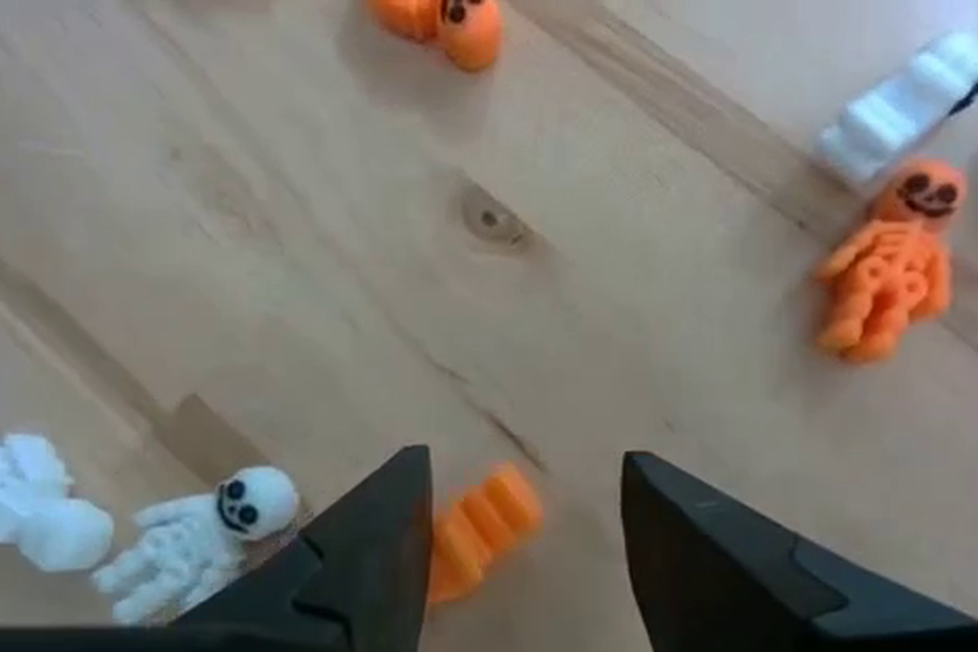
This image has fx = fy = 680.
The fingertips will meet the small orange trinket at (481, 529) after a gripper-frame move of 9 mm to the left, 8 mm down and 1 mm forward.
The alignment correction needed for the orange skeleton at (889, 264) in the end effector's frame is 57 mm to the right and 34 mm up.
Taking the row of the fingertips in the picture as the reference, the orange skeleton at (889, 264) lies above it.
